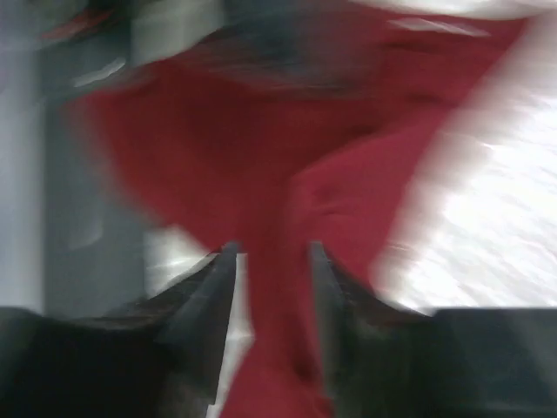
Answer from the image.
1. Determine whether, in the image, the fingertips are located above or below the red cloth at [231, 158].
Below
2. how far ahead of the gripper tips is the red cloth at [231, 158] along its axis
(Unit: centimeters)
18.5 cm
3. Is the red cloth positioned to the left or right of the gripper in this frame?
Left
